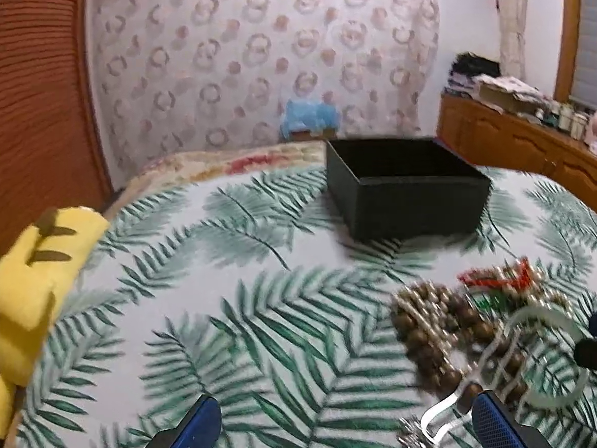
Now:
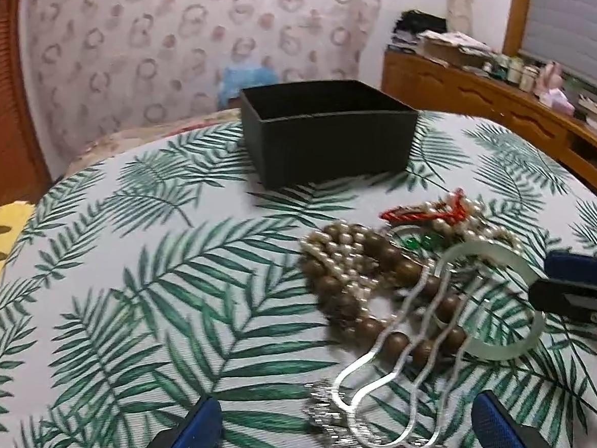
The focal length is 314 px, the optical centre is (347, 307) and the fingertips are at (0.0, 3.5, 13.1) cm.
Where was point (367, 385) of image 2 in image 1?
[446, 424]
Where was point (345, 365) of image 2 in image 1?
[429, 405]
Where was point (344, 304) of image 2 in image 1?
[431, 355]
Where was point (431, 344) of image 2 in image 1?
[500, 393]
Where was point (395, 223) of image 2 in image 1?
[472, 286]
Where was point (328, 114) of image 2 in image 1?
[417, 180]
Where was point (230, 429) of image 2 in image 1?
out of view
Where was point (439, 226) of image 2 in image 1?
[508, 291]
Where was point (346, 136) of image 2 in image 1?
[430, 202]
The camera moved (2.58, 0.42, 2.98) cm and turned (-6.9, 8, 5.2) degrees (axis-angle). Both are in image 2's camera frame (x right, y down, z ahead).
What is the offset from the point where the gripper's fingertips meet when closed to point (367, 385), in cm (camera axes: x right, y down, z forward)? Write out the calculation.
In image 1: (446, 424)
Lens distortion: too large to triangulate
Estimated depth ≈ 13.3 cm
Right of the camera = (x - centre x) * depth / focal length = (367 - 347) * 13.3 / 314 = 0.8 cm
Down from the camera = (y - centre y) * depth / focal length = (385 - 307) * 13.3 / 314 = 3.3 cm
Offset = (right, down, depth) - fingertips = (0.8, 3.3, 13.3) - (0.0, 3.5, 13.1) = (0.8, -0.2, 0.2) cm
Between the fingers? yes
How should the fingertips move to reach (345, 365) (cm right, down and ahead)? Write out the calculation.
In image 1: (429, 405)
Lens distortion: too large to triangulate
Estimated depth ≈ 13.8 cm
Right of the camera = (x - centre x) * depth / focal length = (345 - 347) * 13.8 / 314 = -0.1 cm
Down from the camera = (y - centre y) * depth / focal length = (365 - 307) * 13.8 / 314 = 2.5 cm
Offset = (right, down, depth) - fingertips = (-0.1, 2.5, 13.8) - (0.0, 3.5, 13.1) = (-0.1, -1.0, 0.7) cm
Between the fingers? maybe
